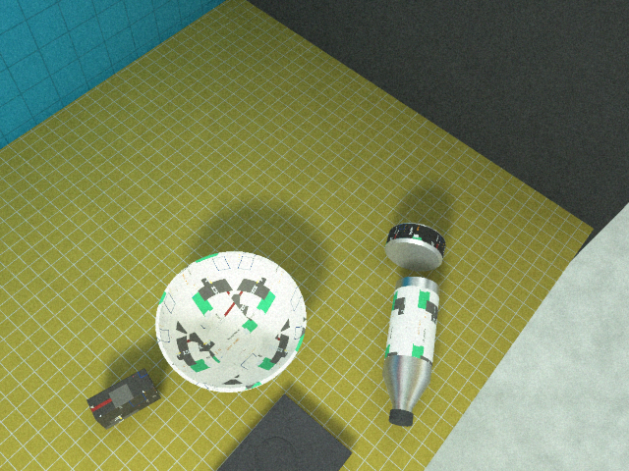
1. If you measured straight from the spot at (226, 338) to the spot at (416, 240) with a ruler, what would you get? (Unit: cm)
roughly 30 cm
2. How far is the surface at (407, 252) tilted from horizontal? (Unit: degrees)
roughly 90 degrees
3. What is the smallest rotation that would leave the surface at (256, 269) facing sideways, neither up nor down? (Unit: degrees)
roughly 23 degrees
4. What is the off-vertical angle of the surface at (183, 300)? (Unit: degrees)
roughly 29 degrees
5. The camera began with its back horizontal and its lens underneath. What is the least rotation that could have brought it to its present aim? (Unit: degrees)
roughly 30 degrees
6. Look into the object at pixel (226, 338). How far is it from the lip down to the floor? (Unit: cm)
roughly 9 cm
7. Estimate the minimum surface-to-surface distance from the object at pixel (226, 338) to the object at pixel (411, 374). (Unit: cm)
roughly 12 cm
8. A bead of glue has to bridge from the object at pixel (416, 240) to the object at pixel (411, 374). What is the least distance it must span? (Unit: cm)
roughly 4 cm
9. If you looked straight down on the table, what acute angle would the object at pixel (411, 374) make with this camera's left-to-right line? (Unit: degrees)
roughly 78 degrees
